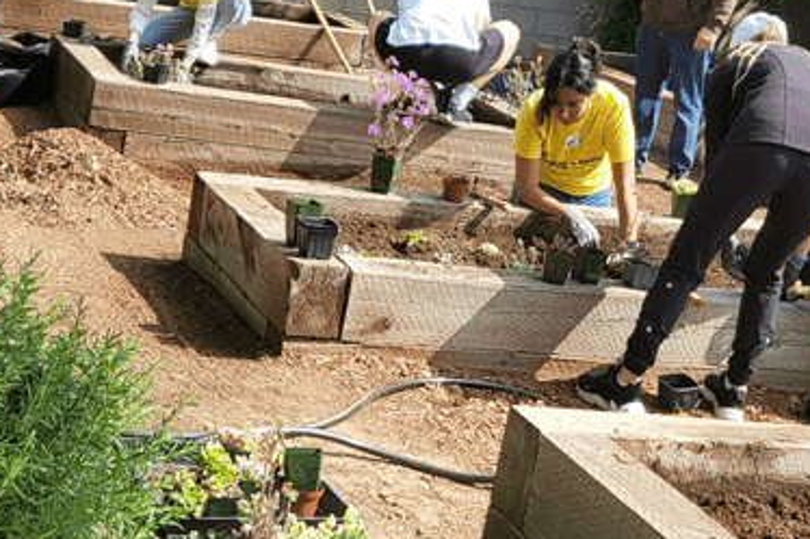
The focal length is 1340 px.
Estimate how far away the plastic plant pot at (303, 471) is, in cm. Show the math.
Edges: (303, 446), (303, 491)
Real span ≈ 10.9 cm
Apparent span = 491 − 446 = 45 px
Depth = focal length × real span ÷ apparent span = 1340 × 10.9 ÷ 45 = 324.6 cm
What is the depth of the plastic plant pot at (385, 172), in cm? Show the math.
Edges: (384, 153), (384, 194)
Real span ≈ 17.6 cm
Apparent span = 194 − 153 = 41 px
Depth = focal length × real span ÷ apparent span = 1340 × 17.6 ÷ 41 = 575.2 cm
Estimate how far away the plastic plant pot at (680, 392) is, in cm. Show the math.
Edges: (657, 392), (699, 392)
Real span ≈ 15.5 cm
Apparent span = 699 − 657 = 42 px
Depth = focal length × real span ÷ apparent span = 1340 × 15.5 ÷ 42 = 494.5 cm
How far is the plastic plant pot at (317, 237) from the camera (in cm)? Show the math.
Edges: (317, 216), (317, 259)
Real span ≈ 15.0 cm
Apparent span = 259 − 216 = 43 px
Depth = focal length × real span ÷ apparent span = 1340 × 15.0 ÷ 43 = 467.4 cm
